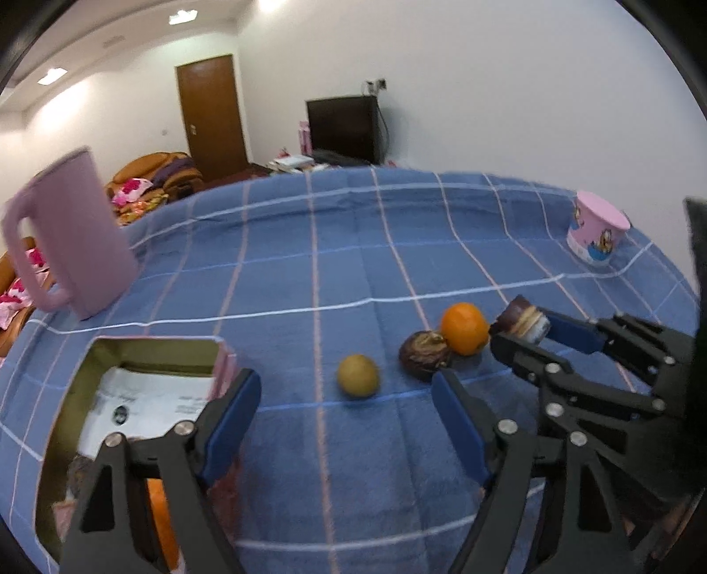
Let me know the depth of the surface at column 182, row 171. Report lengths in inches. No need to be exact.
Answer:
98 in.
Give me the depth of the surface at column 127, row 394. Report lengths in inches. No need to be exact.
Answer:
6 in.
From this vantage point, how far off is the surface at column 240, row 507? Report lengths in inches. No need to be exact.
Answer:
4 in.
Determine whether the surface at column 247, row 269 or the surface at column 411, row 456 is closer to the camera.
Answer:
The surface at column 411, row 456.
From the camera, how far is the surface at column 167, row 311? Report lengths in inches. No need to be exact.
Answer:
10 in.
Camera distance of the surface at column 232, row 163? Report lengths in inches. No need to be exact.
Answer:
141 in.
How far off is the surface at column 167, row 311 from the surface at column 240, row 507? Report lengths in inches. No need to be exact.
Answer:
8 in.
